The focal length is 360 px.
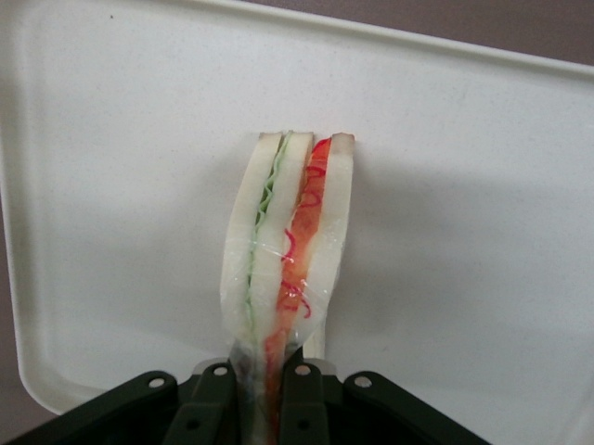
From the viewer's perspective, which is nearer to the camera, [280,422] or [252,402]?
[280,422]

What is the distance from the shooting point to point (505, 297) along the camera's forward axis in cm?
21.0

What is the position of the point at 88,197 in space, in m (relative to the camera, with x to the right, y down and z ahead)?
(-0.121, -0.017, 0.206)

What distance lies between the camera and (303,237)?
143 mm

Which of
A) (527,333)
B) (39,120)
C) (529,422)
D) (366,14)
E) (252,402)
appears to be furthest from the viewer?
(529,422)

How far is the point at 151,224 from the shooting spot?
209 millimetres

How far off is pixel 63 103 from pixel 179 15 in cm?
7.9

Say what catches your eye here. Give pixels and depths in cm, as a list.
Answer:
- sandwich (287,249): 14.0 cm
- tray floor (122,185): 20.3 cm

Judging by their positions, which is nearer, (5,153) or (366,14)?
(366,14)

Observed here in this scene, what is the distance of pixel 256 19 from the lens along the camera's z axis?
0.172m

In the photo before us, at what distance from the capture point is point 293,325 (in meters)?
0.132

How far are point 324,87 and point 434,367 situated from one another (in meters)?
0.183

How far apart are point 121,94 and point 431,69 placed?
15.8cm

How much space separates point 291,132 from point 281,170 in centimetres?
3.1

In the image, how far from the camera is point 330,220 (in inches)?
5.85

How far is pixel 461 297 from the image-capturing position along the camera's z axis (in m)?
0.212

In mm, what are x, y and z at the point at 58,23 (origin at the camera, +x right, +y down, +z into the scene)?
(-119, -101, 178)

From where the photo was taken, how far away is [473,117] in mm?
180
